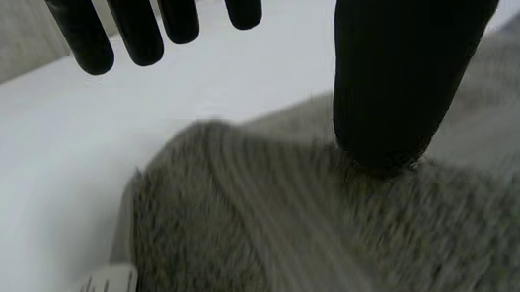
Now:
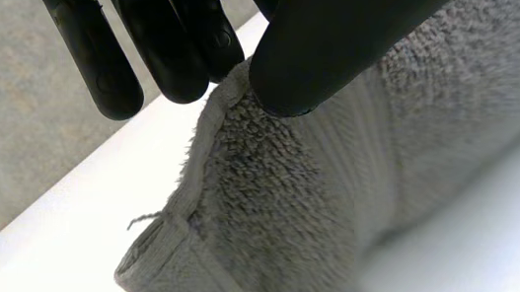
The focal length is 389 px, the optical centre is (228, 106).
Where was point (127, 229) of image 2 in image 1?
out of view
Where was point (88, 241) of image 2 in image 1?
out of view
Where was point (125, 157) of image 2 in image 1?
out of view
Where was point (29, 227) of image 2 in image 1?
out of view
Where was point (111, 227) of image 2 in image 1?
out of view
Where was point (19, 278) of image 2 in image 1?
out of view
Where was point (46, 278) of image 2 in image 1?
out of view
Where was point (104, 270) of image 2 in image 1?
out of view
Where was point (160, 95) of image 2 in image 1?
out of view
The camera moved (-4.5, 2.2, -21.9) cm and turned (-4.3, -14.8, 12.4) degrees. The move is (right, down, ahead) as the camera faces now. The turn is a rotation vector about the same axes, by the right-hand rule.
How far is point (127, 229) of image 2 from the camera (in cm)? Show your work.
In image 1: out of view, so can't triangulate
Estimated depth ≈ 47.0 cm
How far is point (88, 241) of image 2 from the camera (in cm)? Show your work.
In image 1: out of view, so can't triangulate
Estimated depth ≈ 50.6 cm
